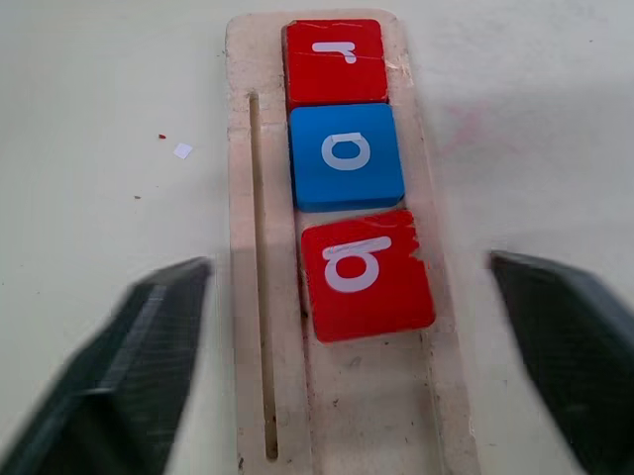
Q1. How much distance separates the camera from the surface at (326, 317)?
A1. around 3.9 inches

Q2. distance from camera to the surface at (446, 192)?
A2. around 4.7 inches

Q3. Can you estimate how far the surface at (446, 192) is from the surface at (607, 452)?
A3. around 2.9 inches

